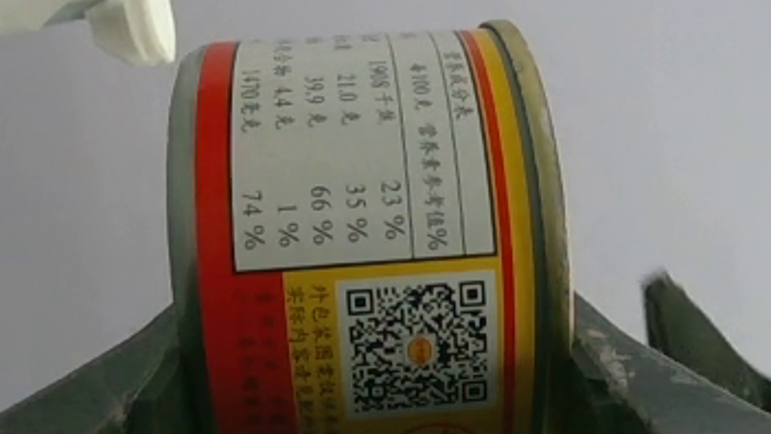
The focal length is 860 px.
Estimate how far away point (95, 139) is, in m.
0.691
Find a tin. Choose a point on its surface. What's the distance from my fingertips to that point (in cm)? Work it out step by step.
Where the fingertips would meet: pixel (380, 284), depth ≈ 14.9 cm
Tin: pixel (369, 213), depth ≈ 9.4 cm
Ahead = object depth - fingertip depth = 9.4 - 14.9 = -5.5 cm
Right of the fingertips ≈ 0.0 cm
Down from the fingertips ≈ -1.5 cm
Straight-line distance = √(ahead² + right² + down²) = √((-5.5)² + 0.0² + (-1.5)²) = 5.7 cm
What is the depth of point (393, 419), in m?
0.097
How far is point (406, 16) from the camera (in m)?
0.714
